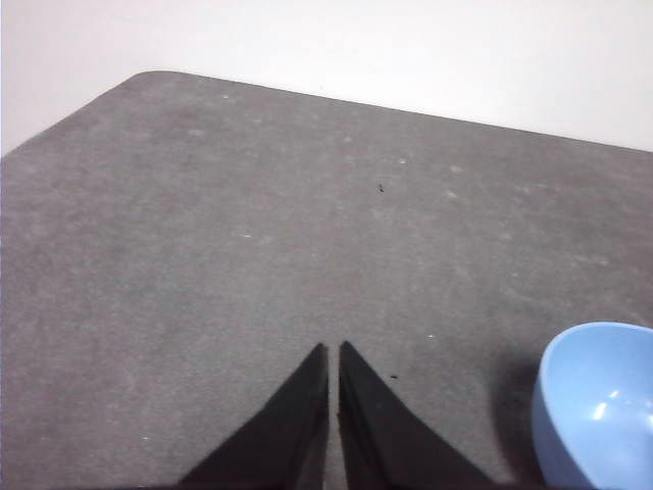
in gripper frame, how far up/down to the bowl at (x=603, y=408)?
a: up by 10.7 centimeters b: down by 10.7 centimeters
b
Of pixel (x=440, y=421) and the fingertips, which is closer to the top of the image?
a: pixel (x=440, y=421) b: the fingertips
b
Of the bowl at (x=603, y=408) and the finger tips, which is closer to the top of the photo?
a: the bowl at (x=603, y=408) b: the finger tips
b
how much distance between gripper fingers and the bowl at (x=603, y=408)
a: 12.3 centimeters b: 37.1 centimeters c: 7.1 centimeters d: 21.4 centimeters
d
